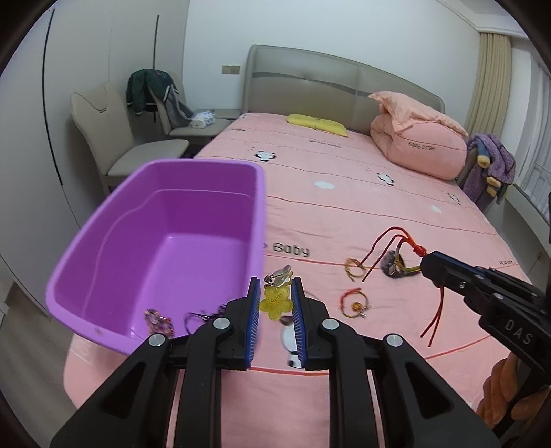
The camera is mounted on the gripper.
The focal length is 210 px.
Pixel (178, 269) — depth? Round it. roughly 39 cm
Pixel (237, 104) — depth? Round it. roughly 170 cm
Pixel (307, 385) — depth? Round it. roughly 26 cm
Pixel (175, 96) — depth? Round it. roughly 104 cm
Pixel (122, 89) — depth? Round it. roughly 84 cm
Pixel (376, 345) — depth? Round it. roughly 7 cm
